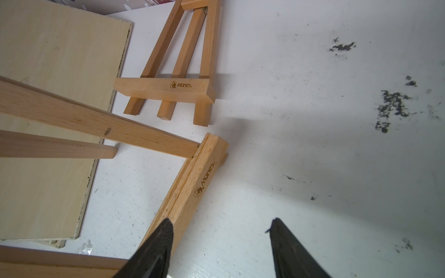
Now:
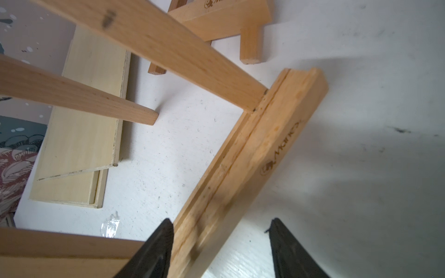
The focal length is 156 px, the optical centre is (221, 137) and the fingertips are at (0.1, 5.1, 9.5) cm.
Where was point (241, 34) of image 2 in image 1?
[195, 107]
